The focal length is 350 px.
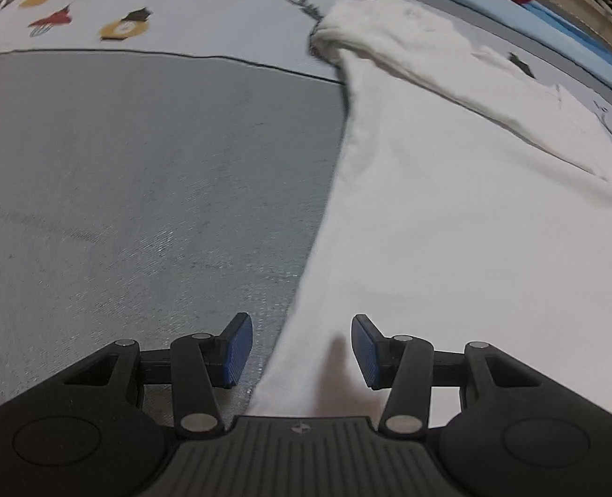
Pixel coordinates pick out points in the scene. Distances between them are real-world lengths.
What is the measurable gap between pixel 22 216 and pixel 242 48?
25.1 cm

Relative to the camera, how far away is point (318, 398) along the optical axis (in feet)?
0.59

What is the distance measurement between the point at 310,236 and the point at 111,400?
17.4 centimetres

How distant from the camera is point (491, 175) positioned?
282 mm

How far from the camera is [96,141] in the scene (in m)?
0.23

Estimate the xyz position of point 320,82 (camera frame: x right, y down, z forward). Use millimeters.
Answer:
(13, -153, 297)

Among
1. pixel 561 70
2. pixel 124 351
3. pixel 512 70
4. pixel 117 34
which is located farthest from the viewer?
pixel 561 70

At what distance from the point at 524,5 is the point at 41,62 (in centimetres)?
113.3

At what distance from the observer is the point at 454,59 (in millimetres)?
370

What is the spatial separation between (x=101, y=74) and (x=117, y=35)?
0.240 feet

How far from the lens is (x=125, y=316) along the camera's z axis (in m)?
0.18

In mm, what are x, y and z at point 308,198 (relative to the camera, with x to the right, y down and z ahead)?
(1, -34, 238)

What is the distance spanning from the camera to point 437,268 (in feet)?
0.75

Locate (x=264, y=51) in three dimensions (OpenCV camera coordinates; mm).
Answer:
(-40, -194, 304)

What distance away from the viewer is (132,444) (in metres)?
0.05

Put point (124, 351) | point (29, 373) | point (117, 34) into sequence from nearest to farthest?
point (124, 351) → point (29, 373) → point (117, 34)

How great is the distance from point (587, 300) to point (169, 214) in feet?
1.17

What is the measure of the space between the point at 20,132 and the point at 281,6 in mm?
328

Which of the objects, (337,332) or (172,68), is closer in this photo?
(337,332)

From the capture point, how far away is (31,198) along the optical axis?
7.69 inches

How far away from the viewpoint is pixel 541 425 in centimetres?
5.3

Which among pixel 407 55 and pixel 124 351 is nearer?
pixel 124 351

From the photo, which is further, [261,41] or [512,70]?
[512,70]
